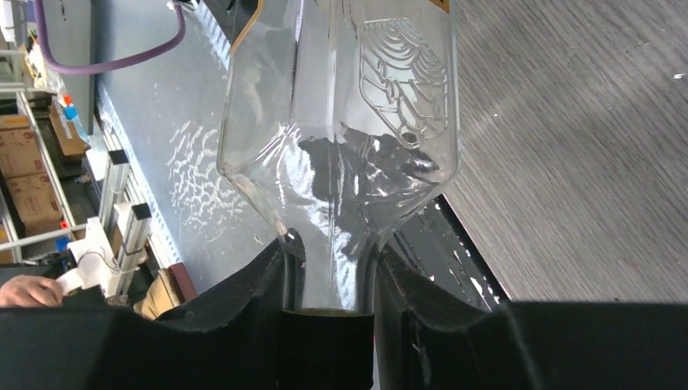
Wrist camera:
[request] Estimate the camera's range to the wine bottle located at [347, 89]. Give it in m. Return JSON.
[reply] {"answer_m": 0.109}
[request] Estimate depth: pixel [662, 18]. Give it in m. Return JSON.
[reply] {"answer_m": 0.159}
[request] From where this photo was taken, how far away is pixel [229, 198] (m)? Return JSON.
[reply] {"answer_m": 0.445}
